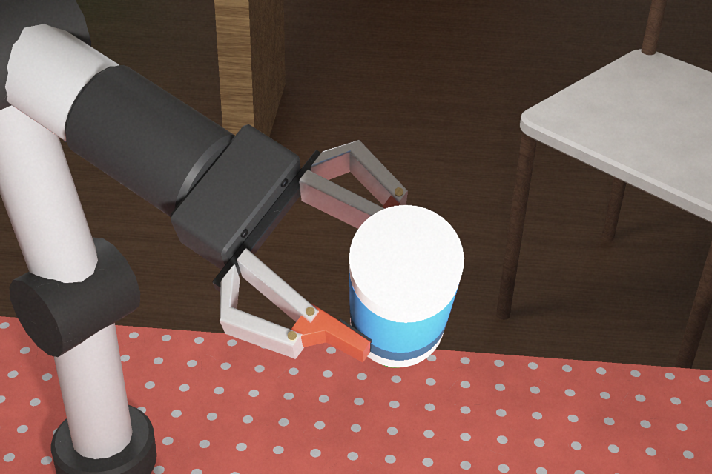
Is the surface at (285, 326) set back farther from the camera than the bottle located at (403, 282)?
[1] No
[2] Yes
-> [2] Yes
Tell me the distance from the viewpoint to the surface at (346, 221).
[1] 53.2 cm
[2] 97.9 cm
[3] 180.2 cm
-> [1] 53.2 cm
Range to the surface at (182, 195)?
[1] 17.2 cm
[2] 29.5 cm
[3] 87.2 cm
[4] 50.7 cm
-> [4] 50.7 cm
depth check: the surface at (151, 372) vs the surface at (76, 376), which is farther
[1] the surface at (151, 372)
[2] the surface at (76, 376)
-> [1] the surface at (151, 372)
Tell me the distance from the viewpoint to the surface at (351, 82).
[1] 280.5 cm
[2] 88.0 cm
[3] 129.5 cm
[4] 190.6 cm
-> [1] 280.5 cm
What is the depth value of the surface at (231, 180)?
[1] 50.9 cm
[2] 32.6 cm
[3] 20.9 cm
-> [1] 50.9 cm
